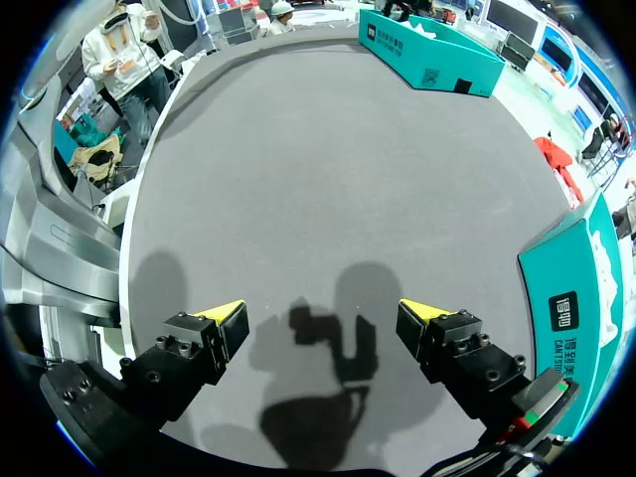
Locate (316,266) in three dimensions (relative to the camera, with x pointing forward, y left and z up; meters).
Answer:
(0.232, 0.007, -0.042)

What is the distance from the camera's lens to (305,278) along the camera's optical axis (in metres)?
0.23

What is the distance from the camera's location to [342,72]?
0.40 meters

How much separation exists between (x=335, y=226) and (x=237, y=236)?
123 mm

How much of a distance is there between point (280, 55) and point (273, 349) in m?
0.72

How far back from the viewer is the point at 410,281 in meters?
0.22

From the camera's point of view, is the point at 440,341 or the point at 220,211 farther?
the point at 220,211

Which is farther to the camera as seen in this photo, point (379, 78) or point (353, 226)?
point (379, 78)

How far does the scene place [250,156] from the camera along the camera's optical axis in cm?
30.0

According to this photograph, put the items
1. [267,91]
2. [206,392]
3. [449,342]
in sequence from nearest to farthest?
[449,342], [206,392], [267,91]

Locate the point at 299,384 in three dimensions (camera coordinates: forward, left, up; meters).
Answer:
(0.181, 0.025, -0.167)

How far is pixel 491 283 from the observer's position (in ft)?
0.68

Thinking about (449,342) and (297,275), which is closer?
(449,342)

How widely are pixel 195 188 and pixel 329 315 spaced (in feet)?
0.89

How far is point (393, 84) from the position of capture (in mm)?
372

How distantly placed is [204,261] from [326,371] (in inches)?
7.77

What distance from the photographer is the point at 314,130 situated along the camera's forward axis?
31.4cm

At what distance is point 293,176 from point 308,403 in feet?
0.94

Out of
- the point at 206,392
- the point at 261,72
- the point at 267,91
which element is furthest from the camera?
the point at 261,72

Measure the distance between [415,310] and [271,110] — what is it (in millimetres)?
390

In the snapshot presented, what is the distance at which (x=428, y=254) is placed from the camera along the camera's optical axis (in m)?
0.23

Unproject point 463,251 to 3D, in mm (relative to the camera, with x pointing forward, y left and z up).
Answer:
(227, -181, -30)

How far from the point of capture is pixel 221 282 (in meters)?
0.23
